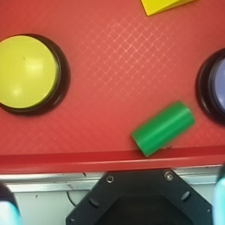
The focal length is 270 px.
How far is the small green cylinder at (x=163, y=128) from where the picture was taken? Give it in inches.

Close to 10.0 inches.

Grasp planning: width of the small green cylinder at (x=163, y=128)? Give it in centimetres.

Close to 2.9 centimetres.

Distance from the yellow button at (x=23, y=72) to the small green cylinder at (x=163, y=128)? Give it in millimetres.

Around 143 millimetres.

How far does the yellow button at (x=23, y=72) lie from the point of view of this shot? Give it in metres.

Roughly 0.244 metres from the viewpoint.

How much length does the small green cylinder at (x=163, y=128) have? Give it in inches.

Roughly 2.4 inches.

